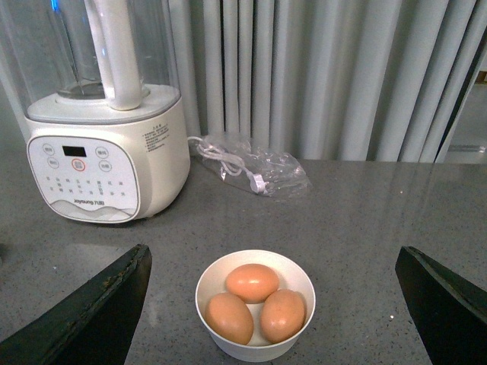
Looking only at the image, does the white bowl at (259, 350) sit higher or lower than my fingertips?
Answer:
lower
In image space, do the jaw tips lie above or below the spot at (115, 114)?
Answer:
below
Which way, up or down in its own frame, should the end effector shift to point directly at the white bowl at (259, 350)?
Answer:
down
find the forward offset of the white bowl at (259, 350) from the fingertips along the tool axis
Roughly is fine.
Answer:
roughly 8 centimeters
